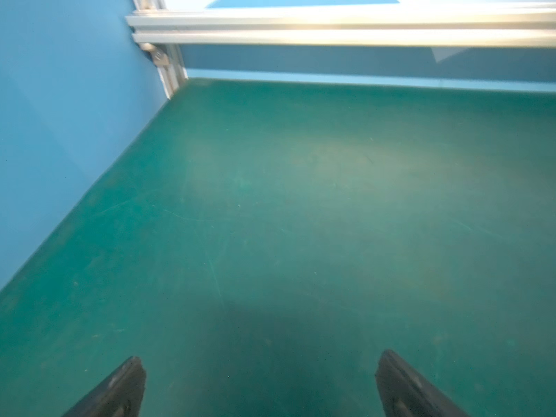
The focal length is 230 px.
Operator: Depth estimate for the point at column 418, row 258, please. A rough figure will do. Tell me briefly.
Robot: The point at column 418, row 258 has a depth from the camera of 0.20 metres.
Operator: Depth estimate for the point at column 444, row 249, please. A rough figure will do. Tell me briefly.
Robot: The point at column 444, row 249 has a depth from the camera of 0.20 metres.
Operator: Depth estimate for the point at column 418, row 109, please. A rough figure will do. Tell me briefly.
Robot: The point at column 418, row 109 has a depth from the camera of 0.33 metres.
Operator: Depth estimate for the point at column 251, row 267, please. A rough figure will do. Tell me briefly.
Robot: The point at column 251, row 267 has a depth from the camera of 0.19 metres.
